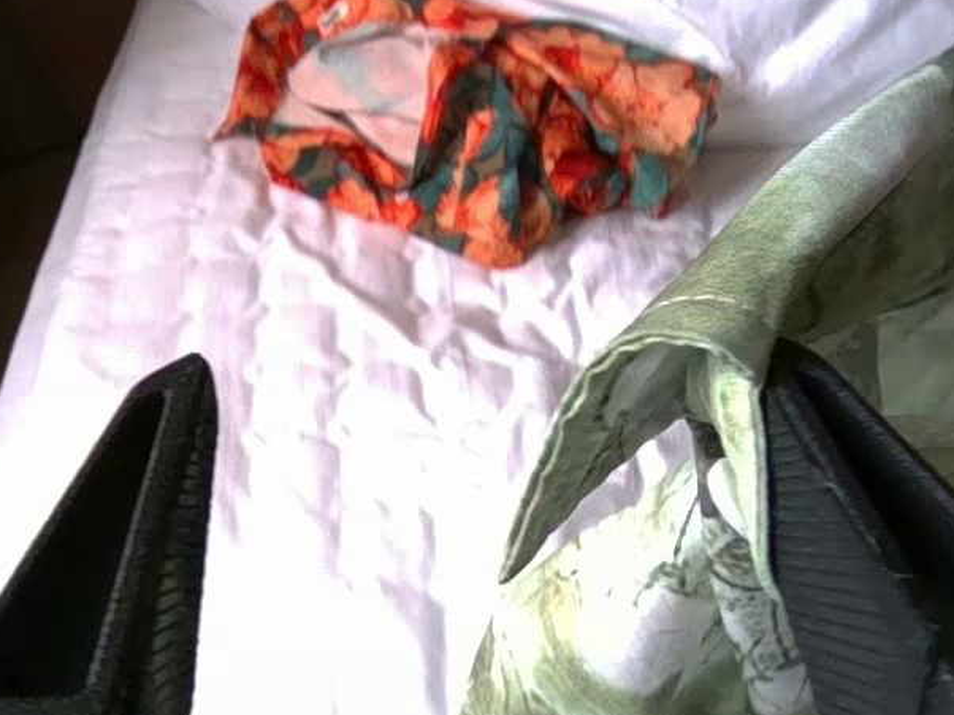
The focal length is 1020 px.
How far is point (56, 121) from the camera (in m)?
2.023
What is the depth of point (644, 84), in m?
0.811
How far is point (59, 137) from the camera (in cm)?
203.8
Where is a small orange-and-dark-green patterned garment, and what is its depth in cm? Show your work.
Location: (468, 121)
Edge pixels: (424, 237), (500, 13)
Apparent span = √((500 - 424)² + (237 - 13)²) = 237 px
Actual span ≈ 20.0 cm
Distance = focal length · actual span / apparent span = 1020 · 20.0 / 237 = 86.1 cm
